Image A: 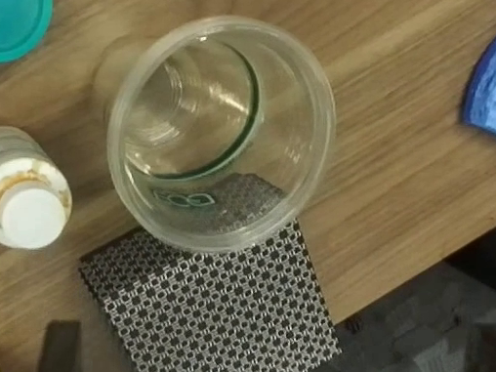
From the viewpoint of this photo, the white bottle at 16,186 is 11.3 inches away.
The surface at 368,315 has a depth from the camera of 23.3 inches.
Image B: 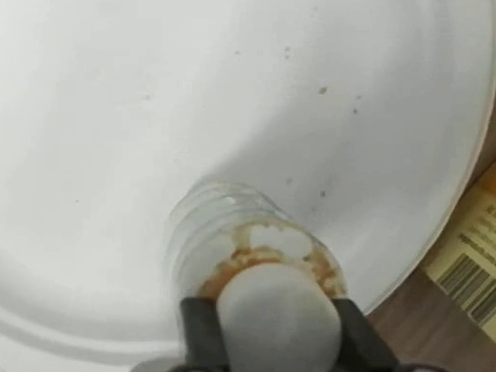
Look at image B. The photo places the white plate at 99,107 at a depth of 9.3 inches.
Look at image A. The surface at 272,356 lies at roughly 16.0 inches from the camera.
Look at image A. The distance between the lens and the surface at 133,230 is 16.2 inches.
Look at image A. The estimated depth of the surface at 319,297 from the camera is 16.0 inches.
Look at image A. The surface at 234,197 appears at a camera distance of 13.2 inches.
